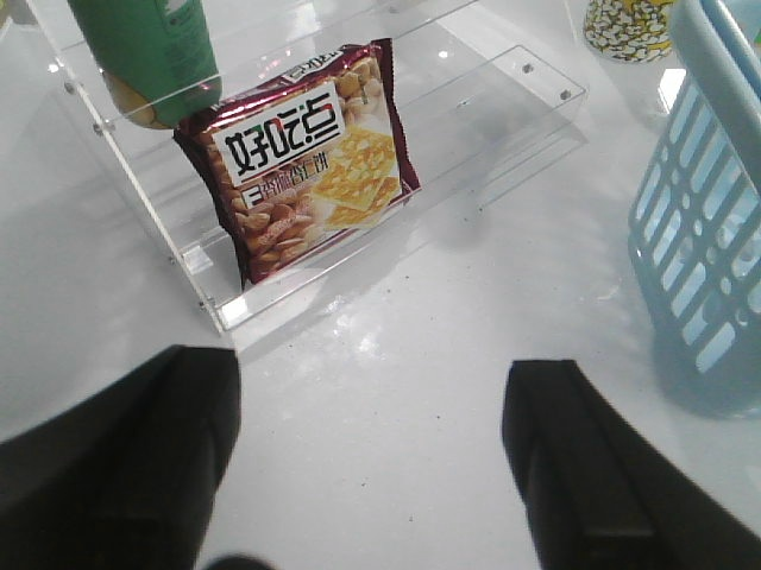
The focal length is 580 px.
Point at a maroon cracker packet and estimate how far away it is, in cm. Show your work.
Pixel: (300, 159)
Edge pixels: (215, 203), (398, 117)
Span in the image = sqrt((398 - 215)^2 + (203 - 117)^2) = 202 px
True span ≈ 13.2 cm
Distance = focal length * true span / span in the image = 580 * 13.2 / 202 = 37.9 cm
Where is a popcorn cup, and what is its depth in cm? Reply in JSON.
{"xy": [627, 30], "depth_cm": 52.2}
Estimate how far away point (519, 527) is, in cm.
32.0
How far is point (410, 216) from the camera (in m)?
0.442
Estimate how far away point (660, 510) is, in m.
0.072
